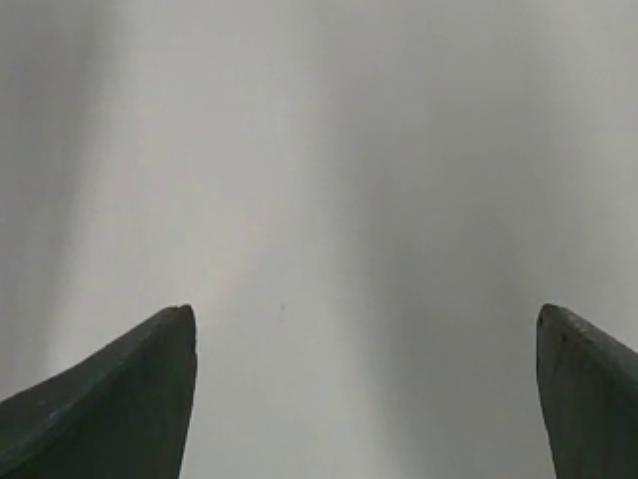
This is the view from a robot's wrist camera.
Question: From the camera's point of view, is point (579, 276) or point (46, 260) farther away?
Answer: Point (46, 260).

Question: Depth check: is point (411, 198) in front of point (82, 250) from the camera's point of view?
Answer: Yes.

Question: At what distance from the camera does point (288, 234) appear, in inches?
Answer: 18.5 in.

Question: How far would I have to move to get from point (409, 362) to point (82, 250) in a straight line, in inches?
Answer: 10.0 in.

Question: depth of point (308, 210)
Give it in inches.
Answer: 18.3 in.

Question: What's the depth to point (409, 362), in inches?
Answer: 16.7 in.

